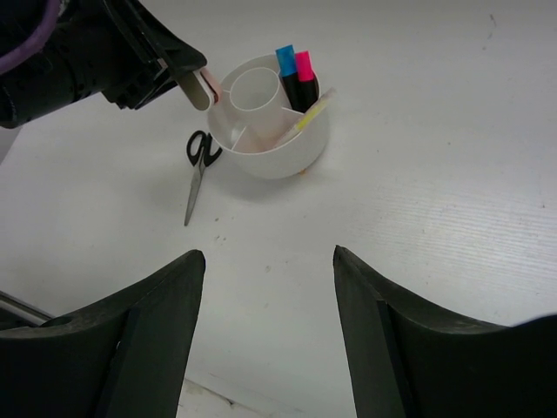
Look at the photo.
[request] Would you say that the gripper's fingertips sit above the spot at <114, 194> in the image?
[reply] nope
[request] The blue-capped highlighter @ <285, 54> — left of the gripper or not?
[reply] nope
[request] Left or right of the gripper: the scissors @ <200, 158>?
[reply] left
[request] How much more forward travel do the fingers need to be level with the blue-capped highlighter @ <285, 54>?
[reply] around 0.333 meters
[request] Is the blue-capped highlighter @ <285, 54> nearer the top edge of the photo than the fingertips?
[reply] yep
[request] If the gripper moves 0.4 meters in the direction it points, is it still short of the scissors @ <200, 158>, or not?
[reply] nope
